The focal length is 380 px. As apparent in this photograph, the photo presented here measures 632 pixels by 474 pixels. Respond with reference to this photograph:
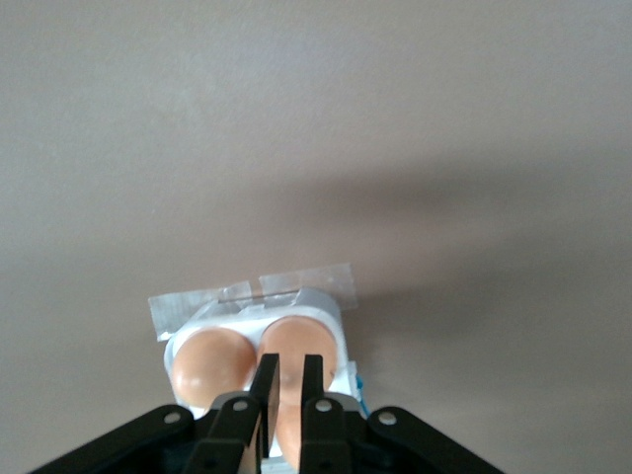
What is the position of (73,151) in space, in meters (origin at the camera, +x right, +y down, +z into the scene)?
(-0.143, -0.051, 0.221)

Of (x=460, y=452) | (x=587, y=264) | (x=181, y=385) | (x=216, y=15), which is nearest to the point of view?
(x=460, y=452)

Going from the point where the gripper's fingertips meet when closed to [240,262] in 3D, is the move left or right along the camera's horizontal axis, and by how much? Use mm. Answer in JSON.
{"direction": "left", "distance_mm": 37}

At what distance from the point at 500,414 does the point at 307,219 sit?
18.0 centimetres

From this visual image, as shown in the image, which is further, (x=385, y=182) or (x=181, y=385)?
(x=385, y=182)

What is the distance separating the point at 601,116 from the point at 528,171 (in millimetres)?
45

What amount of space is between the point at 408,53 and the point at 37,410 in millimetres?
335

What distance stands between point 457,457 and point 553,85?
193 mm

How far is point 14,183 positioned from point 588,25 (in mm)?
329

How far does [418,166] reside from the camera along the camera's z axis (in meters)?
0.21

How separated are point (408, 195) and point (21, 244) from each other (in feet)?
0.79

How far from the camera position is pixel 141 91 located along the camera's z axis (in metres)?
0.21

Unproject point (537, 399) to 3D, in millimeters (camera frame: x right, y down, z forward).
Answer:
(142, 104, 245)

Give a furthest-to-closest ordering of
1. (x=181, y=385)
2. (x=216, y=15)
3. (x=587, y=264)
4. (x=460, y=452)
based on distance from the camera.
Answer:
(x=587, y=264)
(x=216, y=15)
(x=181, y=385)
(x=460, y=452)

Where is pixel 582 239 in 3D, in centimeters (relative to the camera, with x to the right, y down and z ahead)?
(15.2, 0.1, 21.8)

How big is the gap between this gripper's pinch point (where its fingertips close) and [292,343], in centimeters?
1.6

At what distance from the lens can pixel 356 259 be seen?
228 millimetres

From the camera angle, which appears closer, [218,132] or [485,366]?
[218,132]

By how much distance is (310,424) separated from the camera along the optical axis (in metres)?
0.11

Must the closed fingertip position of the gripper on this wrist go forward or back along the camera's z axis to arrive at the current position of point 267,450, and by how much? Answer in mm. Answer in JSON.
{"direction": "back", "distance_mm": 31}

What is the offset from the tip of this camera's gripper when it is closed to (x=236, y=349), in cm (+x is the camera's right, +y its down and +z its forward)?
(-2.8, -0.7, 1.9)

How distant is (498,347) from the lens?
0.24 m

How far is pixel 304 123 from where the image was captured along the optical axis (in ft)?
0.69

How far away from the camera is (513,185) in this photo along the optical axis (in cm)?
21.3

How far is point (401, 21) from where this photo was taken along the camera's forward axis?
0.20 meters

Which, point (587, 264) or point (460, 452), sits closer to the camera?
point (460, 452)

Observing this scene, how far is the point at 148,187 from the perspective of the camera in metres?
0.22
